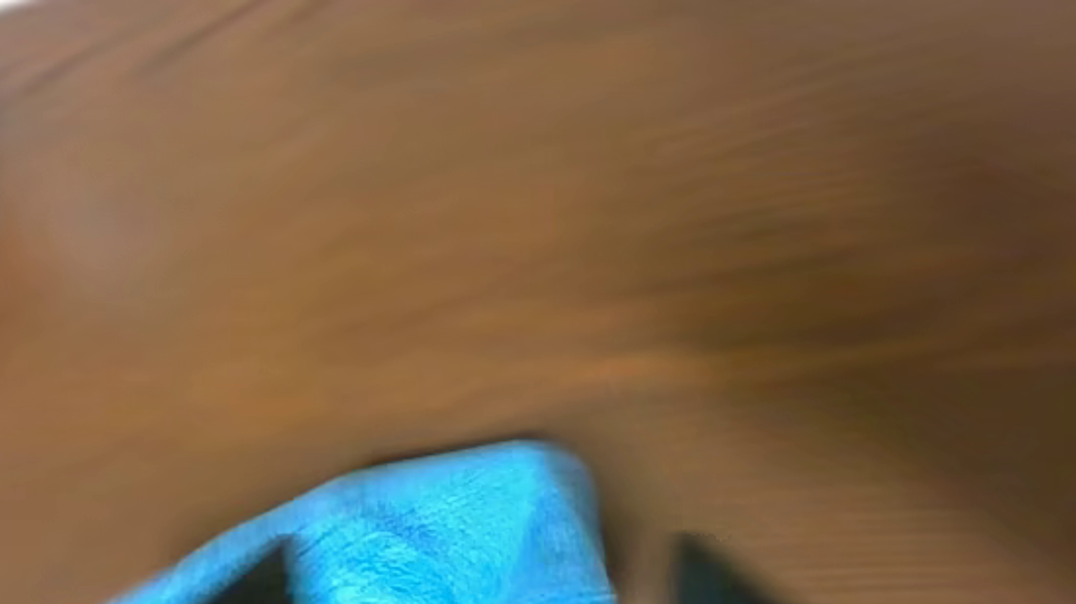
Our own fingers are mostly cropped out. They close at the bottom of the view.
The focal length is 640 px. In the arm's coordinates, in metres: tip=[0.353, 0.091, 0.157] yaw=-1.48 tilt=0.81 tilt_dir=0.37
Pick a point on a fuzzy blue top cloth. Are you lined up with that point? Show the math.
Fuzzy blue top cloth: at (452, 589)
Going straight down, the gripper lands at: (596, 580)
Gap right in the picture ≈ -0.055 m
Gap up in the picture ≈ -0.003 m
Picture right, in the arm's axes = (cos(yaw), sin(yaw)) = (cos(-1.48), sin(-1.48)) = (0.091, -0.996)
Picture up, in the arm's axes = (-sin(yaw), cos(yaw)) = (0.996, 0.091)
Move = gap right × picture right + gap up × picture up = -0.055 × (0.091, -0.996) + (-0.003) × (0.996, 0.091) = (-0.008, 0.055) m
Goal = tip + move = (0.353, 0.091) + (-0.008, 0.055) = (0.345, 0.146) m
Distance to move = √((-0.008)² + 0.055²) = 0.056 m
Lined up (within 0.02 m)? 0.056 ≥ 0.02, so no
